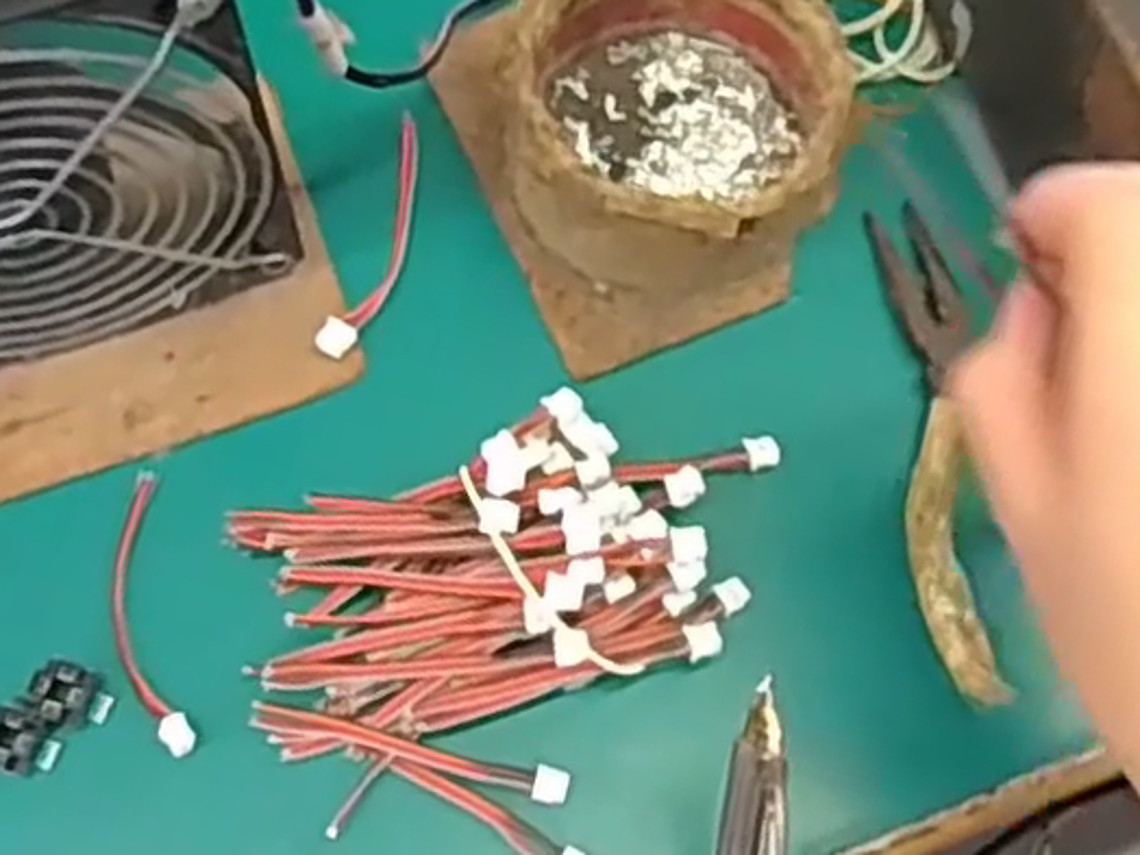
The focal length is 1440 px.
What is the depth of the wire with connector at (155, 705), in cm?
34.8
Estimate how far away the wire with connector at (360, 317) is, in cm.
37.7
